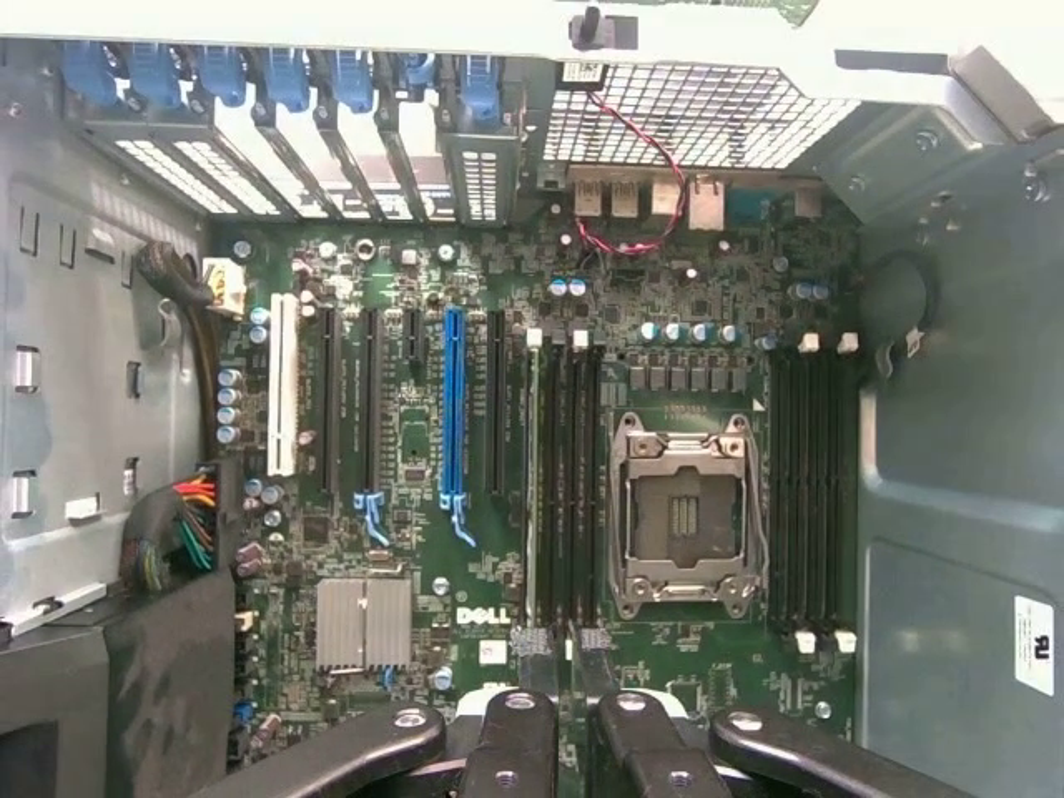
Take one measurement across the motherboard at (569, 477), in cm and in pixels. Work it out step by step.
True size ≈ 30.6 cm
Opposite edges: (246, 492), (853, 464)
Size in the image = √((853 - 246)² + (492 - 464)²) = 608 px
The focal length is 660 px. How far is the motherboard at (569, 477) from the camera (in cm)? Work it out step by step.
Depth = focal length × true size / size in the image = 660 × 30.6 / 608 = 33.2 cm
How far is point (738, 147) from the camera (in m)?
0.278
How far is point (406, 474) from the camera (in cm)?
32.5
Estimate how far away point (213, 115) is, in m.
0.216
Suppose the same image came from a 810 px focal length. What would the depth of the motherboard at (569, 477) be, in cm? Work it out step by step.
Depth = focal length × true size / size in the image = 810 × 30.6 / 608 = 40.8 cm
